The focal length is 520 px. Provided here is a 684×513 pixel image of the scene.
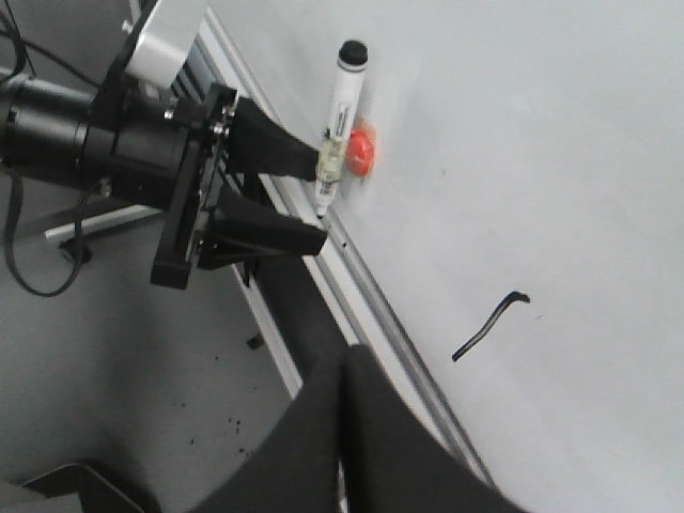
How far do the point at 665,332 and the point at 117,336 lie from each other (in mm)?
1180

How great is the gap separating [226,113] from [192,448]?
3.057ft

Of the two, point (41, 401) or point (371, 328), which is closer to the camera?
point (371, 328)

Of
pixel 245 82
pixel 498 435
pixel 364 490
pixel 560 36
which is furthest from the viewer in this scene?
pixel 245 82

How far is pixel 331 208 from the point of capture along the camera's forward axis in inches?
15.26

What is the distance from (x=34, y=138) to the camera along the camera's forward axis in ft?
0.875

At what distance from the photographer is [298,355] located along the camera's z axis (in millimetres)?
670

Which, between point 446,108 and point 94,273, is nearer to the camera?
point 446,108

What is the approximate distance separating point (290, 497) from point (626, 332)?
0.533 feet

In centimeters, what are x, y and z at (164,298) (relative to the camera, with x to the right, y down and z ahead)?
(-42.7, 12.5, 123.0)

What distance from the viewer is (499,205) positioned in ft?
0.730

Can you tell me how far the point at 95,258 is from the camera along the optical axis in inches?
49.51

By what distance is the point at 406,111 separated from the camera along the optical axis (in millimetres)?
262

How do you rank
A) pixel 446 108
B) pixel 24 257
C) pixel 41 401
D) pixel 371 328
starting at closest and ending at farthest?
pixel 446 108
pixel 371 328
pixel 41 401
pixel 24 257

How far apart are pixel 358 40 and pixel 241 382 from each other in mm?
995

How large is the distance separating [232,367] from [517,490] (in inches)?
37.85

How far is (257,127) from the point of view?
0.324 m

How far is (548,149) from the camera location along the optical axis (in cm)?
19.1

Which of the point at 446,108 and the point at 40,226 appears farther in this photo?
the point at 40,226

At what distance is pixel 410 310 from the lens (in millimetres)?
328

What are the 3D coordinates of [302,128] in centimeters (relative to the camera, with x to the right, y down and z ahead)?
(-3.2, -8.7, 38.9)

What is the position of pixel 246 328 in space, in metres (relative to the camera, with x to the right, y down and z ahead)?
(-0.233, 0.194, 1.220)

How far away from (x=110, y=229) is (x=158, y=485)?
62.0 centimetres
